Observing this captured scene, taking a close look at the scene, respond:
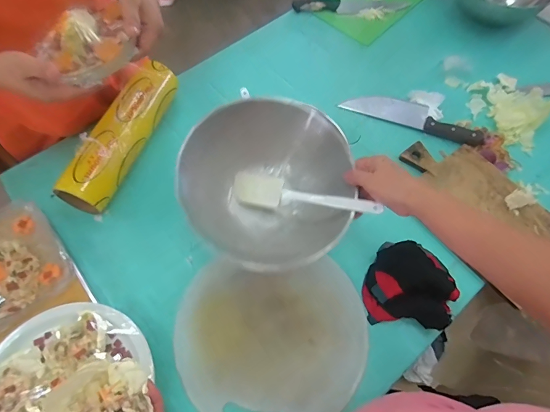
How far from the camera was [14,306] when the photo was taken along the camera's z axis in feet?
1.803

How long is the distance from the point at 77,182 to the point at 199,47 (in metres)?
1.866

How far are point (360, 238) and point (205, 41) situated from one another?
200.3 centimetres

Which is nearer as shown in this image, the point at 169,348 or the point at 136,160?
the point at 169,348

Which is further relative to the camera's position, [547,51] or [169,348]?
[547,51]

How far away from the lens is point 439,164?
685 mm

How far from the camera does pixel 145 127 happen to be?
2.277 ft

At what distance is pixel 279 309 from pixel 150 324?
0.695 ft

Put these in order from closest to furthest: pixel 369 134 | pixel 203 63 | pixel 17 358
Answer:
1. pixel 17 358
2. pixel 369 134
3. pixel 203 63

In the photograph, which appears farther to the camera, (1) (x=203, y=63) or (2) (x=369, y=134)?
(1) (x=203, y=63)

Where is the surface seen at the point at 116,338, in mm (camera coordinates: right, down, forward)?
(-242, 202, 531)

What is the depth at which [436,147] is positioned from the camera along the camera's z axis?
72.8cm

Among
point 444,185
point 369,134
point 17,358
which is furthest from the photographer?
point 369,134

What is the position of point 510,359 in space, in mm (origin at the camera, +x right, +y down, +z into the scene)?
(529, 345, 778)

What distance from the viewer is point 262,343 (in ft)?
1.794

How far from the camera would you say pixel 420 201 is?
1.329ft

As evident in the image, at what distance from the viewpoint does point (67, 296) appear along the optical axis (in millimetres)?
558

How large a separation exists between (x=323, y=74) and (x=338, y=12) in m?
0.246

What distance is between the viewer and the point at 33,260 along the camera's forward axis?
23.05 inches

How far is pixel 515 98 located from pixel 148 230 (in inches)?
32.49

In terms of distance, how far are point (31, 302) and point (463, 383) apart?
2.996ft

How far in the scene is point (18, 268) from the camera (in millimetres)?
567

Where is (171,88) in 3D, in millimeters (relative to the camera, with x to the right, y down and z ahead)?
(-221, -249, 736)
